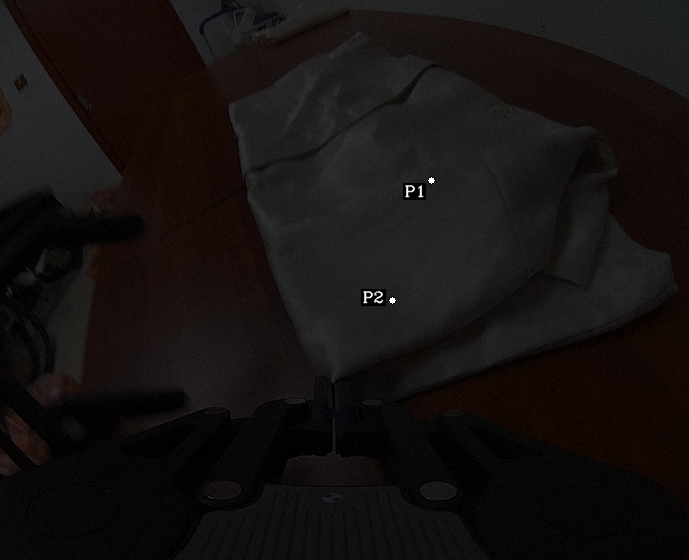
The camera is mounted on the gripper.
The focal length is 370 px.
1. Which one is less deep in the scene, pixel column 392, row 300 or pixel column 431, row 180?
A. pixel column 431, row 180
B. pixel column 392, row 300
B
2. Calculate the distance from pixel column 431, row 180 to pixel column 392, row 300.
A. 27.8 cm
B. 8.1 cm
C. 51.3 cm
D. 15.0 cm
B
